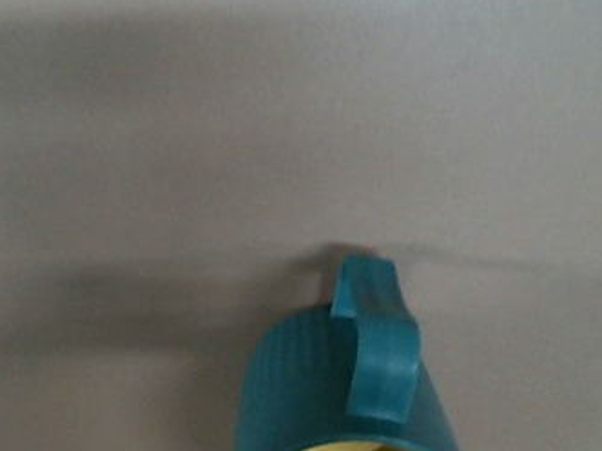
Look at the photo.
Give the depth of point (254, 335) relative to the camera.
Close to 285 millimetres.
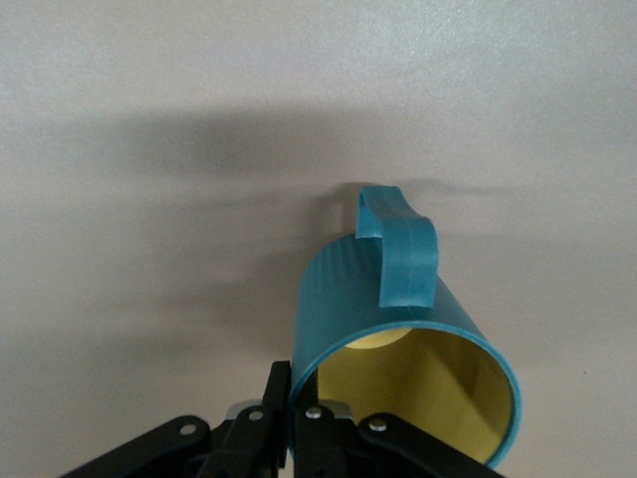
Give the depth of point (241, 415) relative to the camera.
Close to 117 millimetres.
